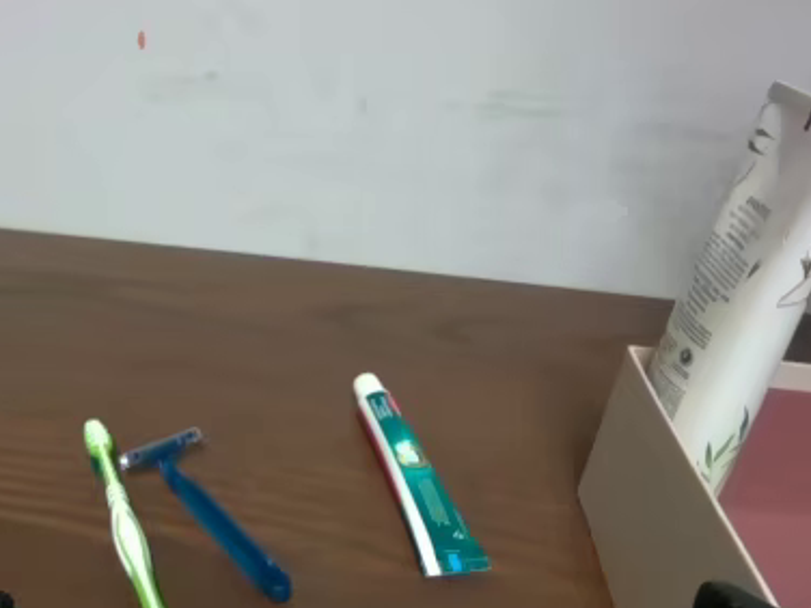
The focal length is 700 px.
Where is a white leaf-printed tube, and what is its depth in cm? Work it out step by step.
Location: (743, 305)
Endpoints: (697, 260), (803, 307)
Span in the image = sqrt((803 - 697)^2 + (307 - 260)^2) = 116 px
Physical span ≈ 4.5 cm
Distance = focal length * physical span / span in the image = 700 * 4.5 / 116 = 27.2 cm
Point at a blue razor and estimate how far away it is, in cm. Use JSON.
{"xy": [156, 456], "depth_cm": 36.9}
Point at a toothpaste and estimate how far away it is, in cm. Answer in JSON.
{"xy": [445, 544], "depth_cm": 32.3}
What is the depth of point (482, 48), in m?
0.518
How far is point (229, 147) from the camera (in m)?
0.574
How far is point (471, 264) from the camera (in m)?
0.610
